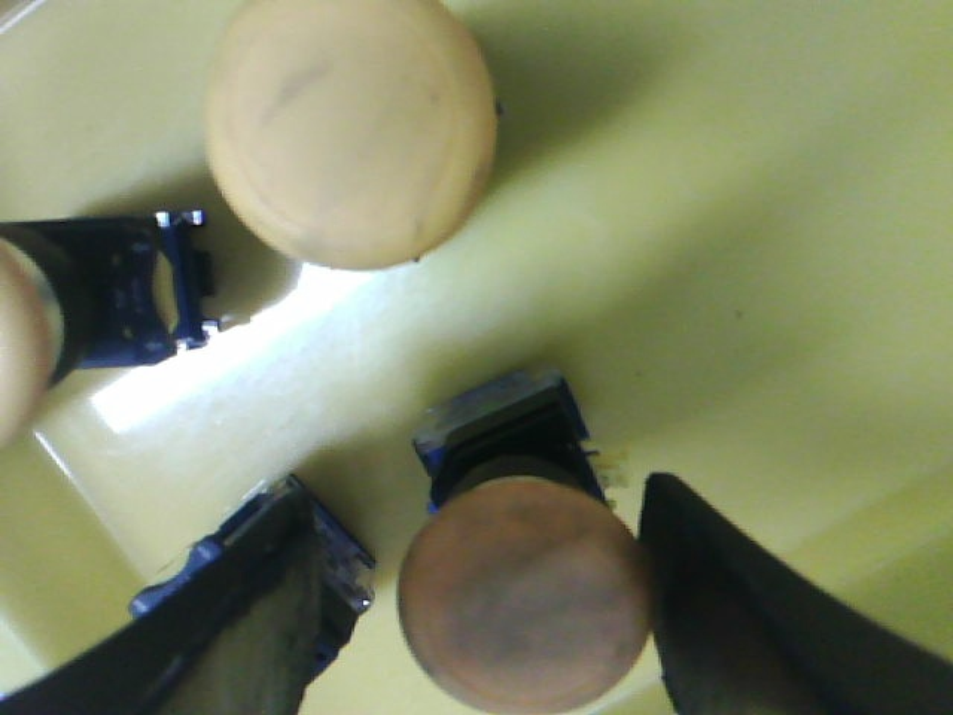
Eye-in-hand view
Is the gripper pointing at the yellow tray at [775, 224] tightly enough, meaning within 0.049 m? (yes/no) no
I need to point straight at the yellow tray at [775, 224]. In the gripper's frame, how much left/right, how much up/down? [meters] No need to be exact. Shift 0.07 m to the right and 0.04 m up.
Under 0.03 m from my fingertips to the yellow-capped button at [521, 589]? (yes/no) yes
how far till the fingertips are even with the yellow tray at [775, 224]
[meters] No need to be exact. 0.07 m in the pointing direction.
